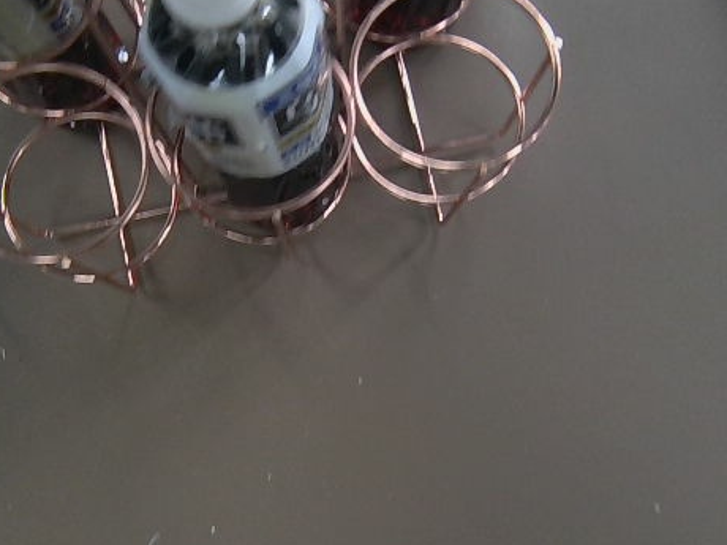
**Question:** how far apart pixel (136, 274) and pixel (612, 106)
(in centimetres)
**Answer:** Roughly 29.2 cm.

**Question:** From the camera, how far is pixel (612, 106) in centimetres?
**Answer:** It's about 44.4 cm away.

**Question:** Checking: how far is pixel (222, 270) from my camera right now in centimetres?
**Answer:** Somewhere near 41.6 cm.

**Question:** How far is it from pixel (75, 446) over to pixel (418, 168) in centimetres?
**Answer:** Straight line: 24.7 cm.

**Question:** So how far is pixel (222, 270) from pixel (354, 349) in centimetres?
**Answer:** It's about 8.8 cm.

